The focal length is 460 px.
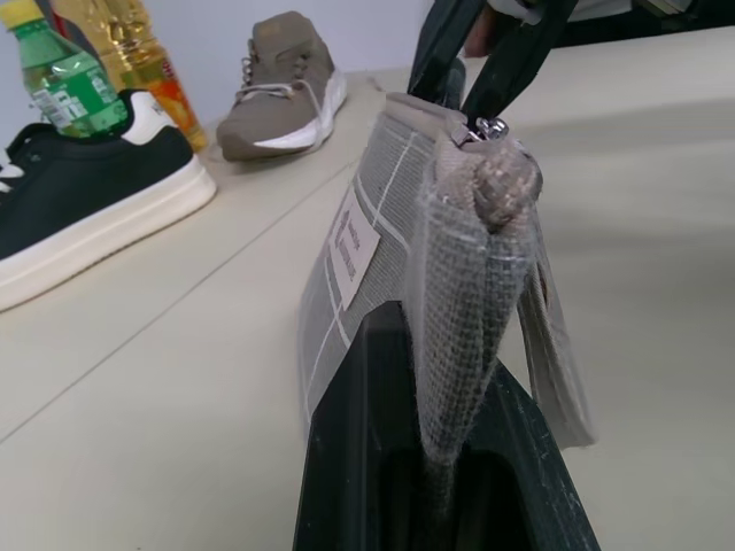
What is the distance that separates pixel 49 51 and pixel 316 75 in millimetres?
255

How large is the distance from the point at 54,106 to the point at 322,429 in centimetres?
42.2

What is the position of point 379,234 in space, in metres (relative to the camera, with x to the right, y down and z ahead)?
(0.004, -0.012, 0.132)

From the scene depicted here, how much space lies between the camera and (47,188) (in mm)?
360

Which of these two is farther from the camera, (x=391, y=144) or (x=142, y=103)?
(x=142, y=103)

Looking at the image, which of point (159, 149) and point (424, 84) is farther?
point (159, 149)

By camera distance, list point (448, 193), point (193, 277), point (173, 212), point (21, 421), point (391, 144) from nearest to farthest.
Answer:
point (448, 193)
point (391, 144)
point (21, 421)
point (193, 277)
point (173, 212)

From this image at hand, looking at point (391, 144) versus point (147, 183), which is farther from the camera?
point (147, 183)

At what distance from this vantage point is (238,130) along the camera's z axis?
439 millimetres

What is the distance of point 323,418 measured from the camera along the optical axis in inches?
2.50

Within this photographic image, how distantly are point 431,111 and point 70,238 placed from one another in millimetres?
366

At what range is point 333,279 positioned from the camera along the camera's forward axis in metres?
0.159

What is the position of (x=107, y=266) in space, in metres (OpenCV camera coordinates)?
(-0.219, -0.008, 0.381)

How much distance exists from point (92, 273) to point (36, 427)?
175 mm

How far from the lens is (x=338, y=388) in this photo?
0.067m

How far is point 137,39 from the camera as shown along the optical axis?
52.3 cm

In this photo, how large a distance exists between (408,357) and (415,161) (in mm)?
65

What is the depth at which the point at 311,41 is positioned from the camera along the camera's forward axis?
0.506 metres

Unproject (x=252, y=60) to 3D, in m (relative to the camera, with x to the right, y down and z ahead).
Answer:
(-0.131, -0.252, 0.521)

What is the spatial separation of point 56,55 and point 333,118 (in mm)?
293

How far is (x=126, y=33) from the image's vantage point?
0.515m

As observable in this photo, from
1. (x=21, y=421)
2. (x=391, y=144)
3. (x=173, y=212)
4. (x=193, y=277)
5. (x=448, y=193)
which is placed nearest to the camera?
(x=448, y=193)

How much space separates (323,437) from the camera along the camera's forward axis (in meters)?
0.061
